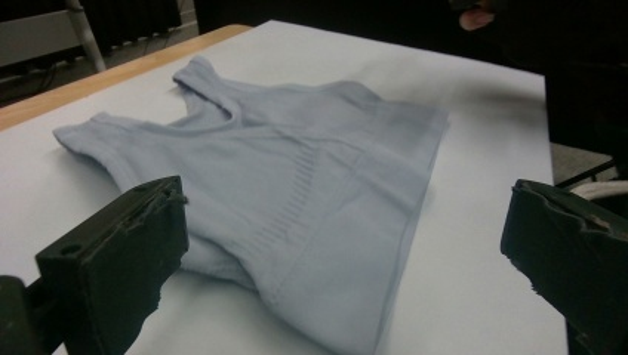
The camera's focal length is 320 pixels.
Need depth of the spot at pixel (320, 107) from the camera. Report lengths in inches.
~14.0 inches
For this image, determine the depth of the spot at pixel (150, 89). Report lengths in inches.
~16.0 inches
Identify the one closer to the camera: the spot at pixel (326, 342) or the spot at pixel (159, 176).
The spot at pixel (326, 342)
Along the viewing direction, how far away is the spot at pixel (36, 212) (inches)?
~9.7 inches
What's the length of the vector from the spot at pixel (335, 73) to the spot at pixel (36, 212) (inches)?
~14.9 inches
